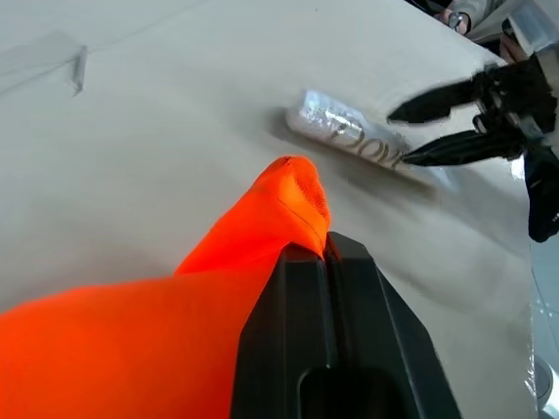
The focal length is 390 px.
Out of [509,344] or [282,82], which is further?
[282,82]

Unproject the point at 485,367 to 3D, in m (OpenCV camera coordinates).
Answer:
(0.130, 0.100, 0.236)

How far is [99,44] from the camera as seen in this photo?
11.47 inches

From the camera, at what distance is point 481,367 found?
235mm

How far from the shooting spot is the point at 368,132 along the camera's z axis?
300 millimetres

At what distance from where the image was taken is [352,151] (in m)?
0.31

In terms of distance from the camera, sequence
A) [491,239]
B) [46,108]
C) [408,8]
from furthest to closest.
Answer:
[408,8], [491,239], [46,108]

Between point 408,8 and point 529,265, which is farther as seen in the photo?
point 408,8

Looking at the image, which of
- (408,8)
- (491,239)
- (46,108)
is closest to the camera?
(46,108)

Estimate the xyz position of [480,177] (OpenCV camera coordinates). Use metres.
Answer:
(0.195, -0.031, 0.370)

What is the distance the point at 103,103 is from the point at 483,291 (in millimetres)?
298

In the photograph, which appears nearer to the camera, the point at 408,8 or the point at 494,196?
the point at 494,196

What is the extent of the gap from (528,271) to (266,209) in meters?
0.30

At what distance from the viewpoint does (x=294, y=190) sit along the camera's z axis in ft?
0.32

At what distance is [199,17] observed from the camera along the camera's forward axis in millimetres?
363

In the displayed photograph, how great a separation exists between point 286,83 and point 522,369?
0.932 ft

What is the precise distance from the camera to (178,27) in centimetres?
34.0

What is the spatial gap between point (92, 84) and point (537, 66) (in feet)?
0.99

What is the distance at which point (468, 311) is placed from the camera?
260 millimetres

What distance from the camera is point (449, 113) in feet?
1.00

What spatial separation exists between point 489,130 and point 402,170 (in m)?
0.07

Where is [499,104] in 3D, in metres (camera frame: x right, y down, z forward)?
(0.160, -0.077, 0.276)

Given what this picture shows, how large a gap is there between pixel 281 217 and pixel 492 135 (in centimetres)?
25.4
